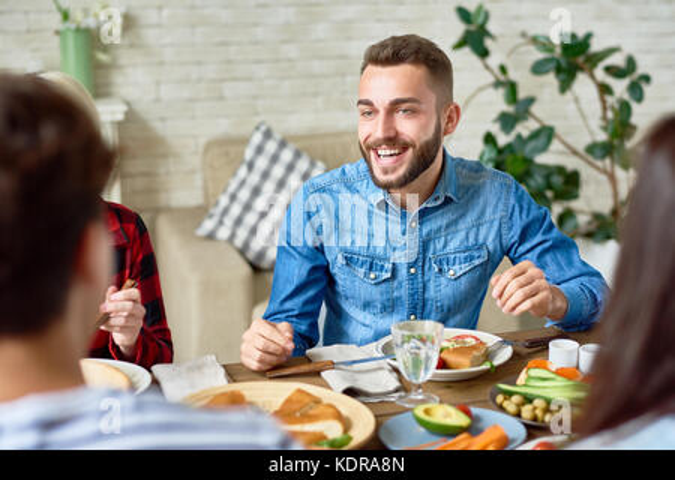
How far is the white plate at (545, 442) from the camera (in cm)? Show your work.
Opposite edges: (516, 448), (569, 437)
True size ~ 7.9 cm
Size in pixels = sqrt((569 - 516)**2 + (448 - 437)**2) = 54 px
Focal length ~ 830 px
Depth = focal length * true size / size in pixels = 830 * 7.9 / 54 = 121.4 cm
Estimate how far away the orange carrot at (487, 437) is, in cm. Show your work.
Opposite edges: (468, 444), (508, 443)
True size ~ 5.7 cm
Size in pixels = sqrt((508 - 468)**2 + (444 - 443)**2) = 40 px
Depth = focal length * true size / size in pixels = 830 * 5.7 / 40 = 118.3 cm
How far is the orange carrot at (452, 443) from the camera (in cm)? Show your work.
Opposite edges: (436, 449), (469, 433)
True size ~ 5.4 cm
Size in pixels = sqrt((469 - 436)**2 + (449 - 433)**2) = 37 px
Depth = focal length * true size / size in pixels = 830 * 5.4 / 37 = 121.1 cm
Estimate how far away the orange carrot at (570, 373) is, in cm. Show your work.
Opposite edges: (554, 371), (583, 375)
True size ~ 5.4 cm
Size in pixels = sqrt((583 - 554)**2 + (375 - 371)**2) = 29 px
Depth = focal length * true size / size in pixels = 830 * 5.4 / 29 = 154.6 cm
